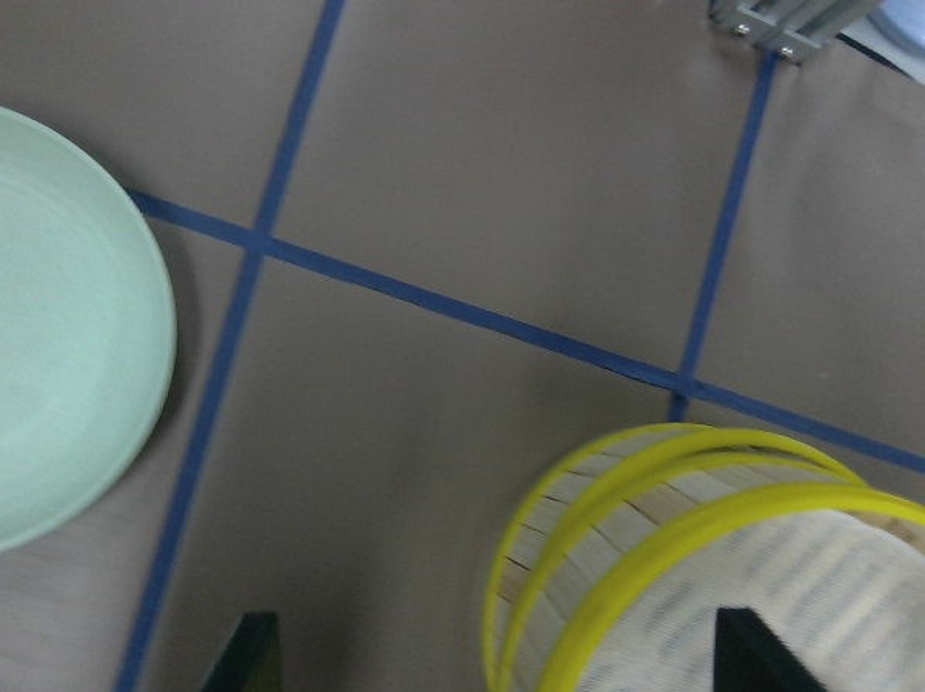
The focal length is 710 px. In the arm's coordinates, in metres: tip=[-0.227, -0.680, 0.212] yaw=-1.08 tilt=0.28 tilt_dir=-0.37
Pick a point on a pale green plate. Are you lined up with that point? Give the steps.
Pale green plate: at (57, 316)
Where the gripper would land: (374, 514)
Gap right in the image ≈ -0.151 m
Gap up in the image ≈ 0.098 m
Image right, in the arm's axes = (cos(yaw), sin(yaw)) = (cos(-1.08), sin(-1.08)) = (0.471, -0.882)
Image up, in the arm's axes = (-sin(yaw), cos(yaw)) = (0.882, 0.471)
Move = gap right · image right + gap up · image up = -0.151 · (0.471, -0.882) + 0.098 · (0.882, 0.471) = (0.015, 0.179) m
Goal = tip + move = (-0.227, -0.680) + (0.015, 0.179) = (-0.212, -0.501) m
Distance to move = √(0.015² + 0.179²) = 0.180 m
Lined up (within 0.02 m)? 0.180 ≥ 0.02, so no
